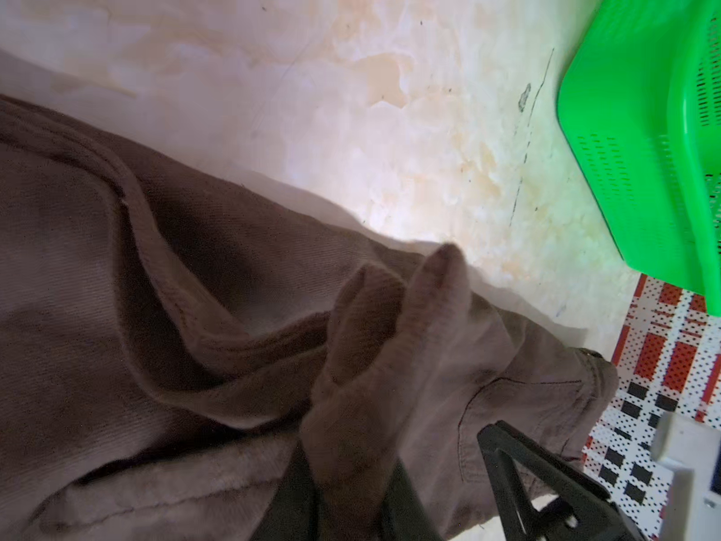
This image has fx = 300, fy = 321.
Seen from the hand camera, aiming at the brown fabric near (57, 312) calls for a shift up.
The lateral move that lines the hand up with the brown fabric is 112 millimeters left.
Relative to my fingers, the green plastic basket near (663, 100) is on my right.
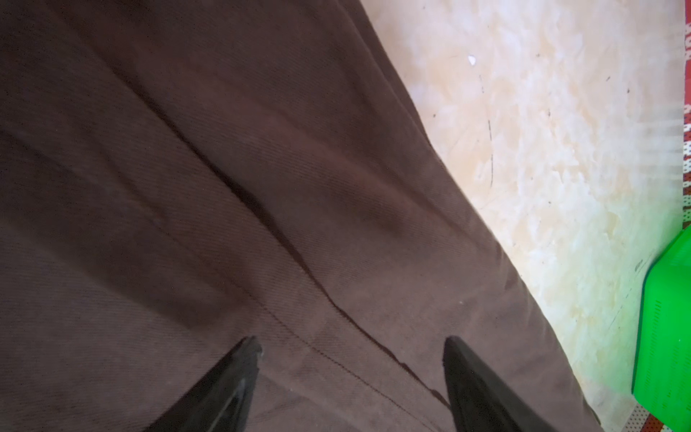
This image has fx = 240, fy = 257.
Seen from the hand camera, aiming at the brown cloth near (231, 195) calls for a shift up.
The lateral move that lines the hand up with the brown cloth is 53 millimeters left.
